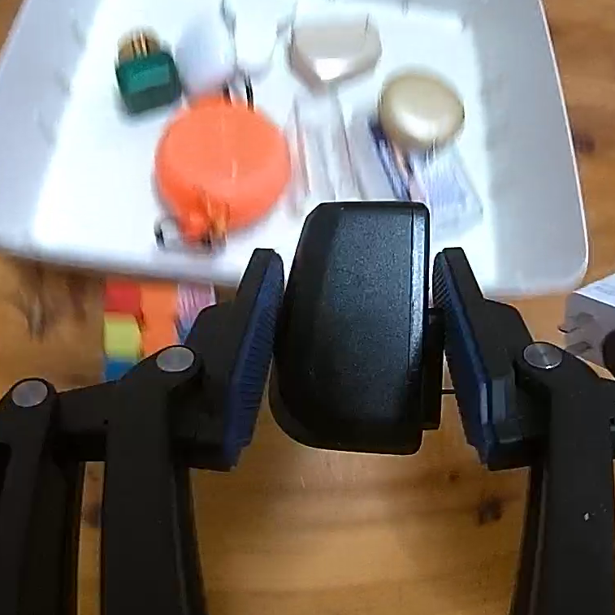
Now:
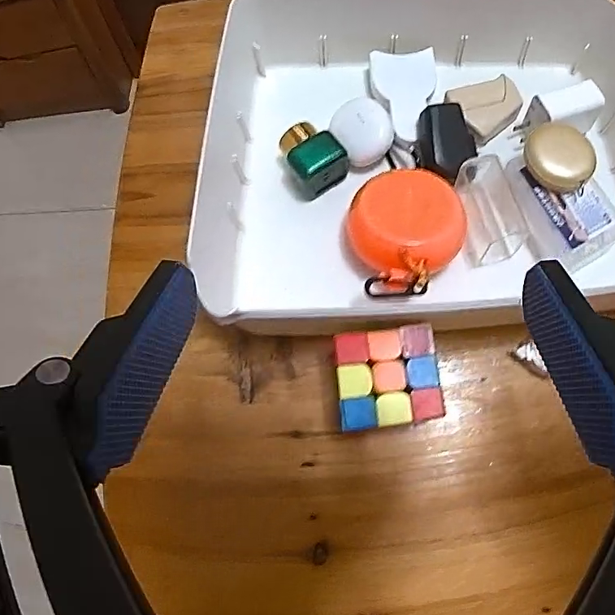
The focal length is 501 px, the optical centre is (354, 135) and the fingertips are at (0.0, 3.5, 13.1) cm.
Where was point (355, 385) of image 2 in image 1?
[121, 339]
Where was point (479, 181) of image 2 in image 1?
[318, 130]
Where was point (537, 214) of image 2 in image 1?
[377, 177]
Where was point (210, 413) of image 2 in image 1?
out of view
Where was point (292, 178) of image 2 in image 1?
[117, 94]
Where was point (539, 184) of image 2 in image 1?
[387, 144]
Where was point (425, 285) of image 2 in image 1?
[222, 237]
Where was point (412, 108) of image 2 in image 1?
[262, 36]
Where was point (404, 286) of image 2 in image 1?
[199, 234]
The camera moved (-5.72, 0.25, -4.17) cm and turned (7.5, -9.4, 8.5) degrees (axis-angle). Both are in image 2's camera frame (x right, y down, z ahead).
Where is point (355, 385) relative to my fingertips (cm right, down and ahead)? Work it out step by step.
Match in image 1: (121, 339)
Lens distortion: too large to triangulate
Depth by eye ≈ 23.7 cm
Right of the camera ≈ 0.0 cm
Down from the camera ≈ 13.0 cm
From the fingertips = (right, down, depth) − fingertips = (0.0, 13.0, 23.7) − (0.0, 3.5, 13.1) = (0.0, 9.5, 10.6) cm
Between the fingers? no
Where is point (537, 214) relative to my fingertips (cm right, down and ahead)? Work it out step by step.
Match in image 1: (377, 177)
Lens distortion: too large to triangulate
Depth by eye ≈ 31.7 cm
Right of the camera ≈ 12.2 cm
Down from the camera ≈ 5.3 cm
From the fingertips = (right, down, depth) − fingertips = (12.2, 5.3, 31.7) − (0.0, 3.5, 13.1) = (12.2, 1.8, 18.6) cm
Between the fingers? no
